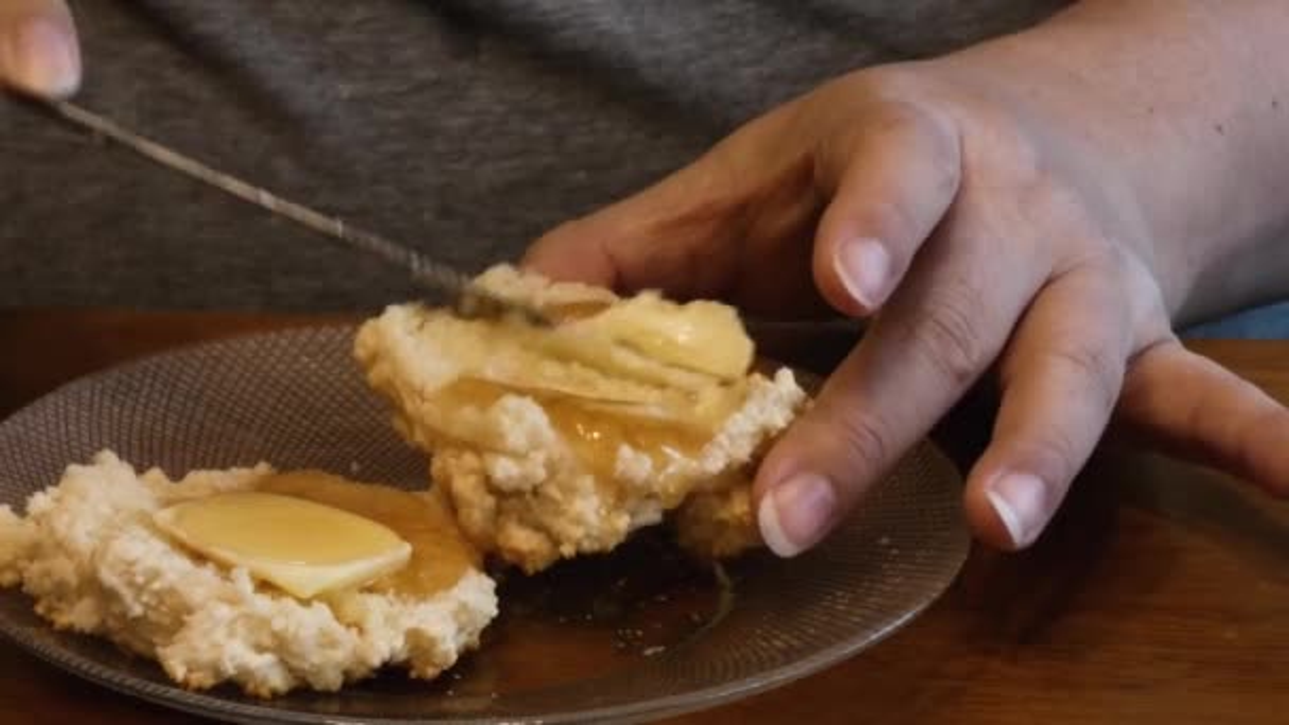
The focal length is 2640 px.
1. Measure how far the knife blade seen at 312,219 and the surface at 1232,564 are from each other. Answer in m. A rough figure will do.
0.18
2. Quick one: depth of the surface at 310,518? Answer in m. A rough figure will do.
0.45
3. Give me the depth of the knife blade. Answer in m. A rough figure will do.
0.47
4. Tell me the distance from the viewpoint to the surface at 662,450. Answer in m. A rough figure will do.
0.46
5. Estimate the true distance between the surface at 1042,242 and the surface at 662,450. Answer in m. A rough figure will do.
0.10
